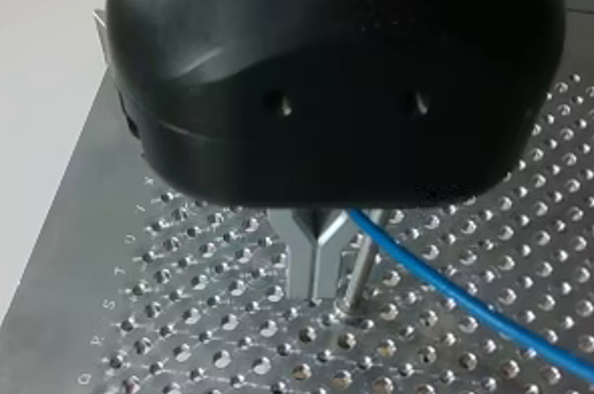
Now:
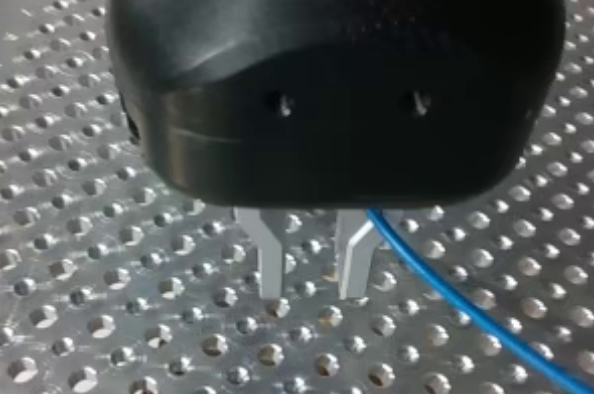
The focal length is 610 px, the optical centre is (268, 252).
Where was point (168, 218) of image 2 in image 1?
[262, 272]
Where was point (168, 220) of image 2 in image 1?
[262, 273]
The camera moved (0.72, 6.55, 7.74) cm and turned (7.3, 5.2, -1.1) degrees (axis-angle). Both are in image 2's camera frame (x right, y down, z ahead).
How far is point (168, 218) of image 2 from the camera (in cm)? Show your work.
In image 1: (262, 272)
Lens distortion: small
Without the rotation = (262, 272) rotated by (-7.3, -5.2, 1.1) degrees = (205, 350)
Parallax in y = 350 - 218 = 132 px
Pixels from centre = 350 - 252 = 98 px
Depth = (focal length * move down - pixels from centre * move ahead) / parallax = (610 * 6.55 - 98 * 7.74) / 132 = (3995.5 - 758.52) / 132 = 3236.98 / 132 = 24.5 cm
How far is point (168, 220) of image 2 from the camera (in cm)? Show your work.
In image 1: (262, 273)
Lens distortion: small
Without the rotation = (262, 273) rotated by (-7.3, -5.2, 1.1) degrees = (205, 351)
Parallax in y = 351 - 220 = 131 px
Pixels from centre = 351 - 252 = 99 px
Depth = (focal length * move down - pixels from centre * move ahead) / parallax = (610 * 6.55 - 99 * 7.74) / 131 = (3995.5 - 766.26) / 131 = 3229.24 / 131 = 24.7 cm
